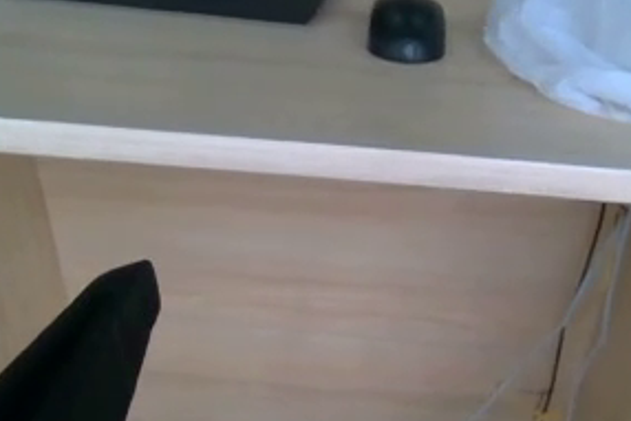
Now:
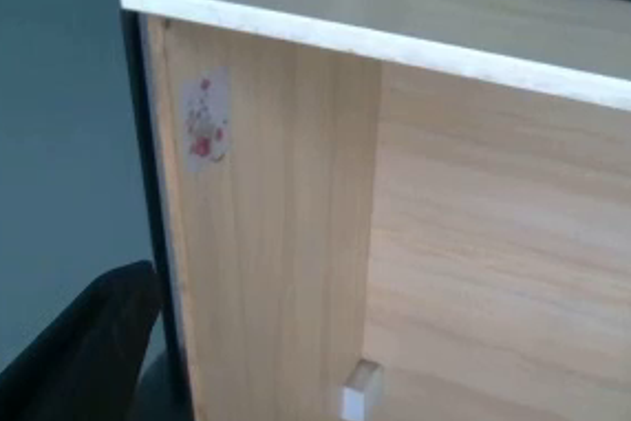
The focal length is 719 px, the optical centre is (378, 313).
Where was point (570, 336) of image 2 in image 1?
[307, 356]
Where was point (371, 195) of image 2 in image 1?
[51, 248]
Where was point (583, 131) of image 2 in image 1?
hidden
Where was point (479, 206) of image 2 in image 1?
[175, 241]
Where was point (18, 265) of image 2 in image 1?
out of view
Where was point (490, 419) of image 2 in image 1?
out of view
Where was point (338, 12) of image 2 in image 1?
out of view
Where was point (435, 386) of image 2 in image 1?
out of view
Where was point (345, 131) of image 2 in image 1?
out of view
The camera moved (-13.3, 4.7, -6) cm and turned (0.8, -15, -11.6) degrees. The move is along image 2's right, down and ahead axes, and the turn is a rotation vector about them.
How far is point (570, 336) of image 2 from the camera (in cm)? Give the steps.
Same point in image 1: (307, 356)
Lens distortion: small
Corrected for the turn = (307, 356) rotated by (-0.8, 15, 11.6) degrees = (487, 370)
Parallax in x = 487 - 570 = -83 px
Pixels from centre = 487 - 378 = 109 px
Depth = (focal length * move right - pixels from centre * move ahead) / parallax = (719 * (-13.3) - 109 * (-6)) / (-83) = (-9562.7 - (-654)) / (-83) = -8908.7 / (-83) = 107.3 cm
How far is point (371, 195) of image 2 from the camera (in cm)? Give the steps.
Same point in image 1: (51, 248)
Lens distortion: small
Corrected for the turn = (51, 248) rotated by (-0.8, 15, 11.6) degrees = (274, 221)
Parallax in x = 274 - 371 = -97 px
Pixels from centre = 274 - 378 = -104 px
Depth = (focal length * move right - pixels from centre * move ahead) / parallax = (719 * (-13.3) - (-104) * (-6)) / (-97) = (-9562.7 - 624) / (-97) = -10186.7 / (-97) = 105.0 cm
